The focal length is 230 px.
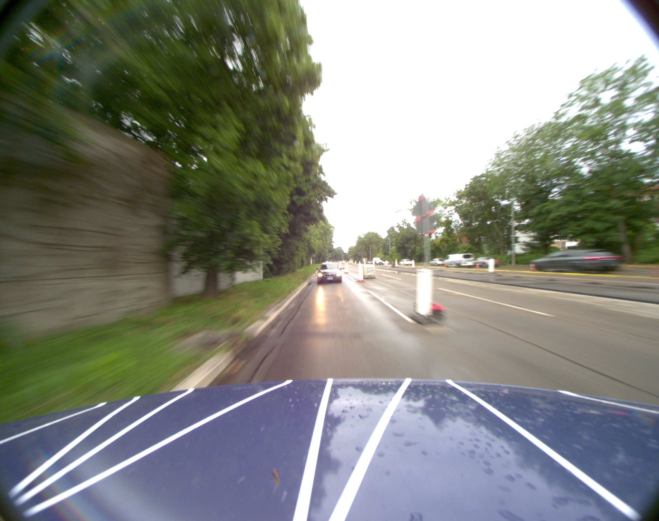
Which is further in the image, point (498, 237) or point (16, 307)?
point (498, 237)

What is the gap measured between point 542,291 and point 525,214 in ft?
78.1

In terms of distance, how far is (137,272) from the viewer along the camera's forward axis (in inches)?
206

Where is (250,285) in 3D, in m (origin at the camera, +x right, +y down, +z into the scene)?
(-4.61, 1.28, 13.30)

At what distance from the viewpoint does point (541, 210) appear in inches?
947

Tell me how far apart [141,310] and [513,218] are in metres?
41.9

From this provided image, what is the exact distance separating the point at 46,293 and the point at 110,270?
0.91 meters

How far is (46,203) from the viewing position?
386 cm

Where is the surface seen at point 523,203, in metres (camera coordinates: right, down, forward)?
(22.99, -7.14, 27.66)

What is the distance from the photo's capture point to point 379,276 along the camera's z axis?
2287 centimetres

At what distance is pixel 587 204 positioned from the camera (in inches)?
833

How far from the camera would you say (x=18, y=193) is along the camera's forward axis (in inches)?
143

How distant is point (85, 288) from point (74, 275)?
27 centimetres

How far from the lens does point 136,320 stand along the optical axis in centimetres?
519

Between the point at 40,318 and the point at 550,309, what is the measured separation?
11827 millimetres

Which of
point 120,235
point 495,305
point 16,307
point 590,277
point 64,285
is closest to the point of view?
point 16,307

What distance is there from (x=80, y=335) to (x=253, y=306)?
4.01m

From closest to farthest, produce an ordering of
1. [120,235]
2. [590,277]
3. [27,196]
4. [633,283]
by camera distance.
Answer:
[27,196]
[120,235]
[633,283]
[590,277]

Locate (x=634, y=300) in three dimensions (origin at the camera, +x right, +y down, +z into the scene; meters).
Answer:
(10.20, 1.24, 7.77)

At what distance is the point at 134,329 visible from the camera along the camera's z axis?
490 cm

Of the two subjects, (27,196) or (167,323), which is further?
(167,323)

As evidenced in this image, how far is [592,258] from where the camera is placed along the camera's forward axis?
15676 millimetres

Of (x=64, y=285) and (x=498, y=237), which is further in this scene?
(x=498, y=237)
